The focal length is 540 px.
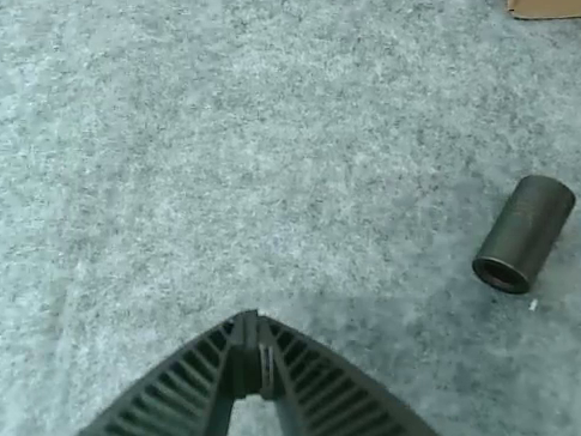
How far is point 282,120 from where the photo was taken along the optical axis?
19.8cm

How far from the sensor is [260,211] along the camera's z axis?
0.598 feet

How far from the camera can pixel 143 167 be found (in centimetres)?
19.1

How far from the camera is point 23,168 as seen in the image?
19.4cm

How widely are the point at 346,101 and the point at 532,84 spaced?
2.67 inches

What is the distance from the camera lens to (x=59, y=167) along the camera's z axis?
193mm

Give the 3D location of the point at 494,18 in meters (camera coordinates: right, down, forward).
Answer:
(0.079, -0.078, 0.214)

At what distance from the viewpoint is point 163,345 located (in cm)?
16.5

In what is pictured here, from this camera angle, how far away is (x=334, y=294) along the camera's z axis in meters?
0.169

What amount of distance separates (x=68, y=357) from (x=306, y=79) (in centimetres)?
12.6

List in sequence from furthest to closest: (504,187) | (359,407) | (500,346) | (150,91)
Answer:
(150,91), (504,187), (500,346), (359,407)

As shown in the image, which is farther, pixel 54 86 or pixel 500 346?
pixel 54 86

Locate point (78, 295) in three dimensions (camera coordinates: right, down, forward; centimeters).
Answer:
(-6.8, 2.5, 17.3)

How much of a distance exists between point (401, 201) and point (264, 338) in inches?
3.35

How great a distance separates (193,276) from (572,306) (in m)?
0.118

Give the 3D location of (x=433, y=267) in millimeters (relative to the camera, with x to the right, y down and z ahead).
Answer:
(45, 16, 171)

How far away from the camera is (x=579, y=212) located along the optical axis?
0.177 m

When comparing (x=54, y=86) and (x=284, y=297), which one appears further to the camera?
(x=54, y=86)

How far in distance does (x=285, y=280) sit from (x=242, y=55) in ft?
0.306

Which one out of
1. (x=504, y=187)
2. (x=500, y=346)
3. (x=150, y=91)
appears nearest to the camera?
(x=500, y=346)

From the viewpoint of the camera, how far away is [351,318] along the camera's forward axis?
166 mm

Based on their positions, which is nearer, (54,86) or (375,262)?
(375,262)

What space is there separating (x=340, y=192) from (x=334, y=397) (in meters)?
0.098
